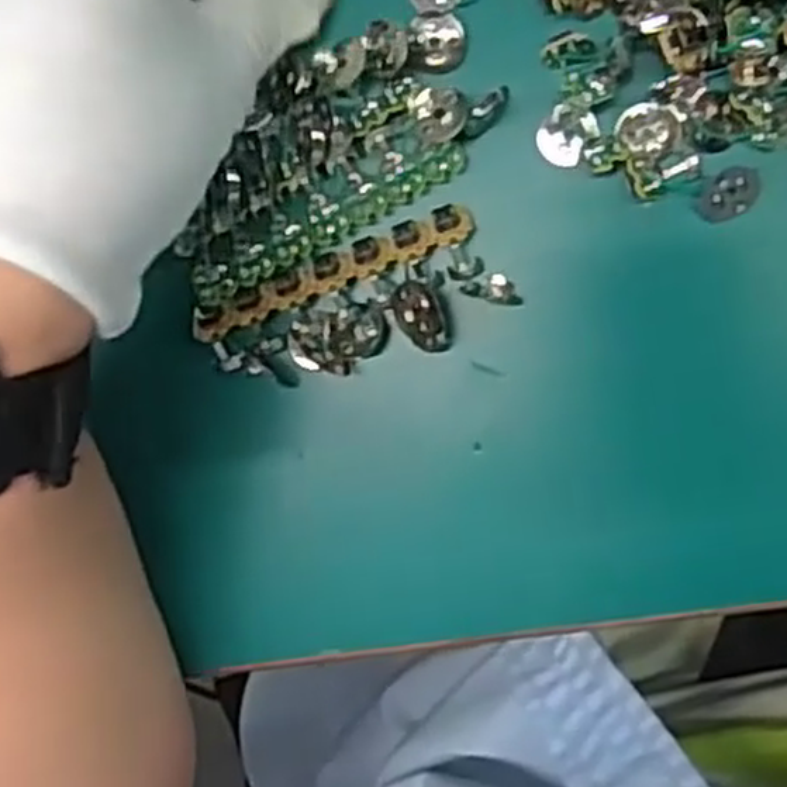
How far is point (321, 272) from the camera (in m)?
0.276
